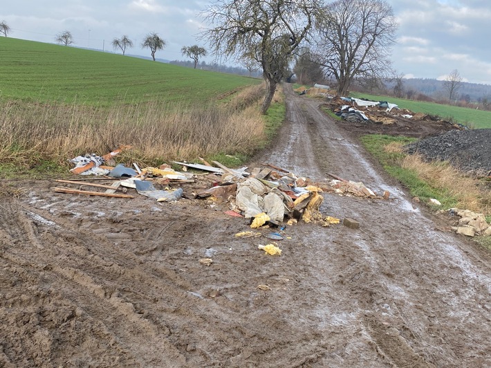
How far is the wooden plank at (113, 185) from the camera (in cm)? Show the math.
Opposite edges: (118, 180), (109, 193)
Physical span ≈ 34.1 cm
Span in the image = √((118 - 109)² + (193 - 180)²) = 16 px
Focal length ≈ 360 px
Distance from the camera = focal length · physical span / span in the image = 360 · 34.1 / 16 = 767.2 cm
